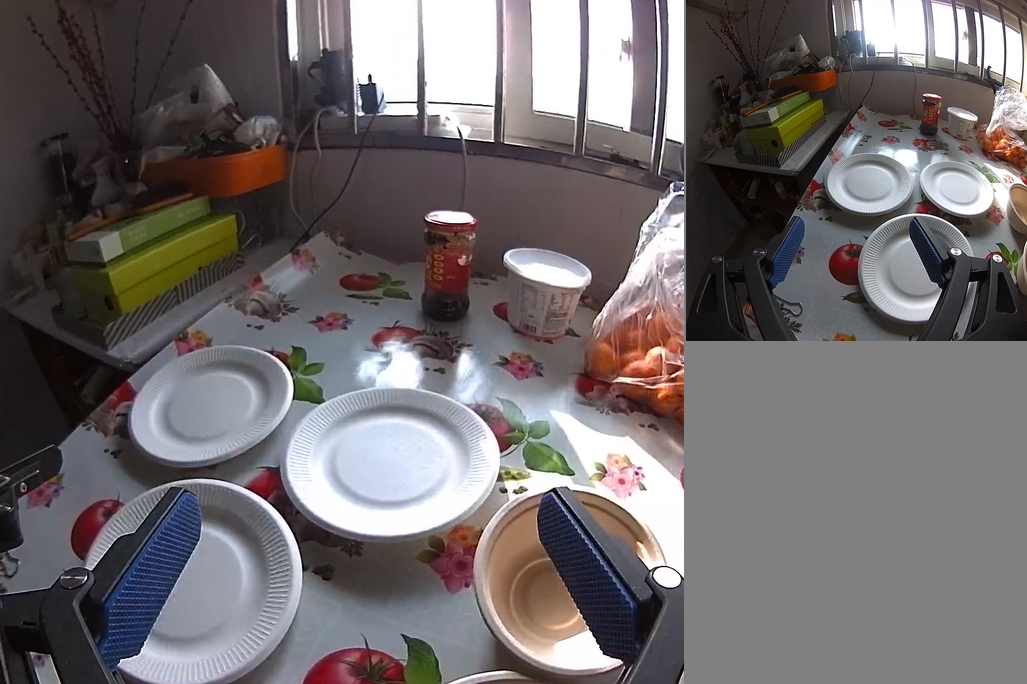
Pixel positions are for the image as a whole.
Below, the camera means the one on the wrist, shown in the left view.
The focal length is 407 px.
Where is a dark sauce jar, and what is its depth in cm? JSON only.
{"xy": [450, 266], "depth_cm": 48.6}
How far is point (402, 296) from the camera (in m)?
0.60
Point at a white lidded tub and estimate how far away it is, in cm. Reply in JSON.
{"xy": [546, 292], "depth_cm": 44.8}
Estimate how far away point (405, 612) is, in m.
0.23
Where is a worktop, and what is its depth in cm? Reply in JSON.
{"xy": [387, 592], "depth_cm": 24.5}
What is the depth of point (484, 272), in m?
0.70
